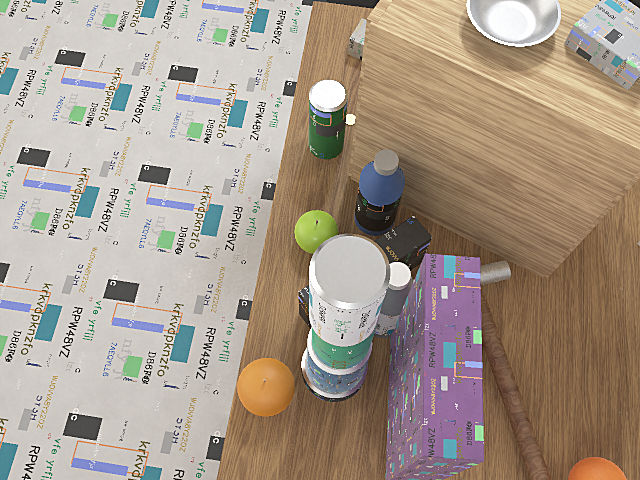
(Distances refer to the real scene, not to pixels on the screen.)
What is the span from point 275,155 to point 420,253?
1.135 metres

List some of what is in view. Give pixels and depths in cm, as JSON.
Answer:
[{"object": "bottle", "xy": [379, 194], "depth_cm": 88.5}]

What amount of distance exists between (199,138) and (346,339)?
4.891 feet

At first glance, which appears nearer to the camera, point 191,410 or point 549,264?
point 549,264

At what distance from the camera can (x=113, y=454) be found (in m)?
1.662

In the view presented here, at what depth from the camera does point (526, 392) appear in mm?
909

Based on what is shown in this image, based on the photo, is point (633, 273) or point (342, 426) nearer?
point (342, 426)

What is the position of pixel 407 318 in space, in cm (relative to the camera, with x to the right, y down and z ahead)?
(9.6, 8.6, 76.2)

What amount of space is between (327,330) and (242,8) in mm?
1815

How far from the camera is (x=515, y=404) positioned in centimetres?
87.8

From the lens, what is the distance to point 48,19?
7.162 feet

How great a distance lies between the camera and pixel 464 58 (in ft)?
2.318

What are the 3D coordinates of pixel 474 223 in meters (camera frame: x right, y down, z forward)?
(0.212, -0.023, 0.949)

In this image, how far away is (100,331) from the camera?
5.849 feet

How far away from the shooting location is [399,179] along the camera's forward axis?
884 millimetres

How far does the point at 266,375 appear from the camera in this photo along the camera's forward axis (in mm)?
846

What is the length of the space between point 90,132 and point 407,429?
63.36 inches

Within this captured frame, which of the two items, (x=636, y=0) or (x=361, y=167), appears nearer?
(x=361, y=167)
